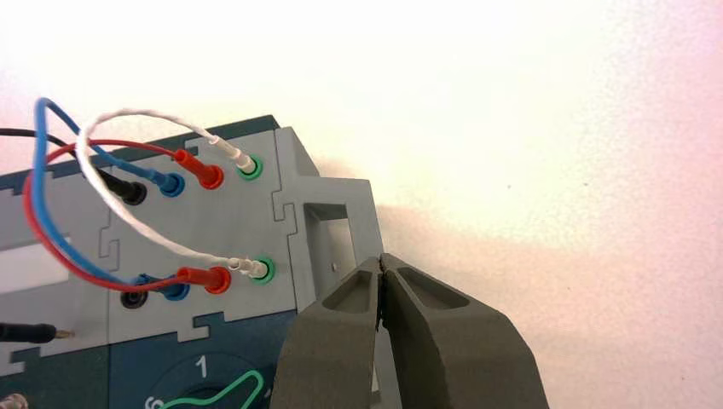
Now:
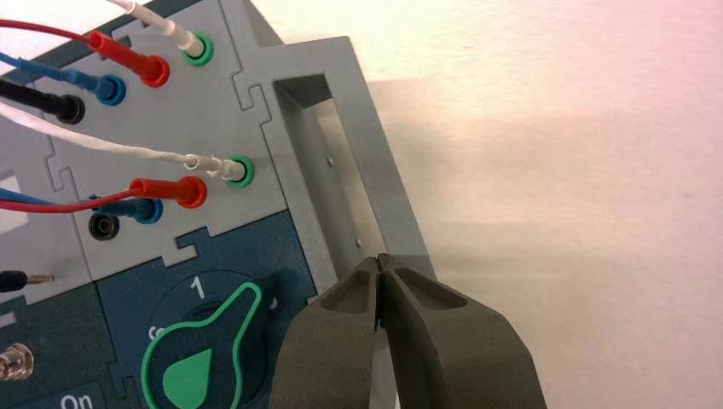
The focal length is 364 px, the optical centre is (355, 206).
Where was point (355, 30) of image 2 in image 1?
[521, 159]
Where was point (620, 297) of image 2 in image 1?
out of view
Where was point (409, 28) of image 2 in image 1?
[568, 169]
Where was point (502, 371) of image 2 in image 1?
on the gripper
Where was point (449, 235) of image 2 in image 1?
[589, 357]
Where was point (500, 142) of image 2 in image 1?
[642, 282]
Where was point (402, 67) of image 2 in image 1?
[559, 198]
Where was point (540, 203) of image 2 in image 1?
[679, 347]
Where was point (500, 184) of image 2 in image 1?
[641, 320]
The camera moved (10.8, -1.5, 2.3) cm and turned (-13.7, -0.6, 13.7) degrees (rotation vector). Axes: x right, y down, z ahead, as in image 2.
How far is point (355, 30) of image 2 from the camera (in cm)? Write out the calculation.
In image 1: (521, 159)
Lens distortion: small
With the camera's turn undone = (521, 159) rotated by (13.7, 0.6, -13.7) degrees = (510, 23)
Parallax in x = 510 - 355 = 155 px
Pixels from centre = 510 - 355 = 155 px
Depth = (focal length * move right - pixels from centre * move ahead) / parallax = (364 * 10.8 - 155 * 2.3) / 155 = (3931.2 - 356.5) / 155 = 3574.7 / 155 = 23.1 cm
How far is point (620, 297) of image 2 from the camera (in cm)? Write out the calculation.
In image 1: out of view, so can't triangulate
Estimated depth ≈ 20.4 cm
